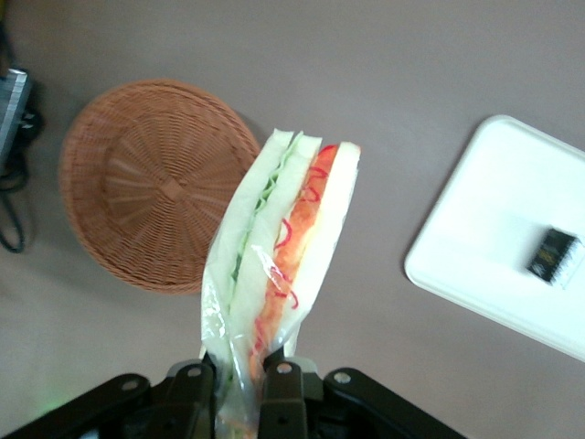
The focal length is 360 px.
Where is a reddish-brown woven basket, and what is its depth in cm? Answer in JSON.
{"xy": [157, 155], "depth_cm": 51.3}
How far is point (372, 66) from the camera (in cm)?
47.7
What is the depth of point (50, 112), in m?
0.520
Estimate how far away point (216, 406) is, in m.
0.118
